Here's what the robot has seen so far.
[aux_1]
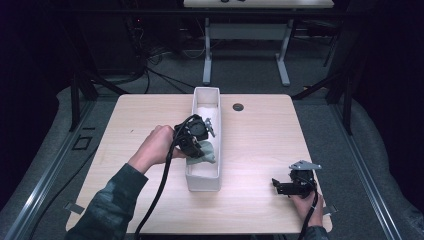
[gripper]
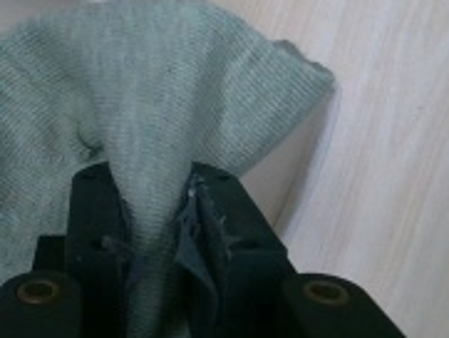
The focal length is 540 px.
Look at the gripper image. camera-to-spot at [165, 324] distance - 9.6cm.
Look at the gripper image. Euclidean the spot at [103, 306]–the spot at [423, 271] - 24.1cm.
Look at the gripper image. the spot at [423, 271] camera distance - 28.8cm.
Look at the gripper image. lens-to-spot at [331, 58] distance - 28.2cm.
